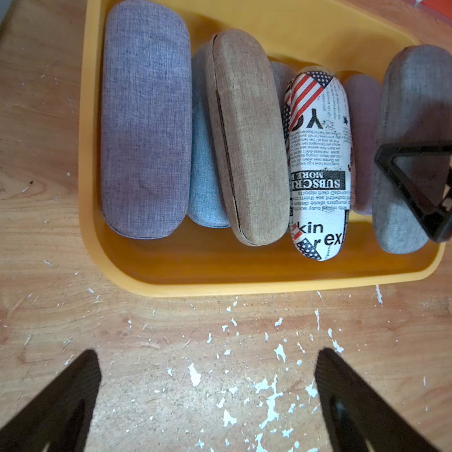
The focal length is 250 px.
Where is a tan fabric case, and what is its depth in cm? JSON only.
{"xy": [248, 135], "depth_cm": 18.7}
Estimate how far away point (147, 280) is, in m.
0.168
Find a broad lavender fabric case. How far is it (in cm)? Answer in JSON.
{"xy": [147, 54], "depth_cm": 17.6}
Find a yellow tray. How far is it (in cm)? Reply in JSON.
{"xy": [323, 32], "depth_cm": 25.9}
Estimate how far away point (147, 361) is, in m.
0.227
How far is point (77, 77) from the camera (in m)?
0.223
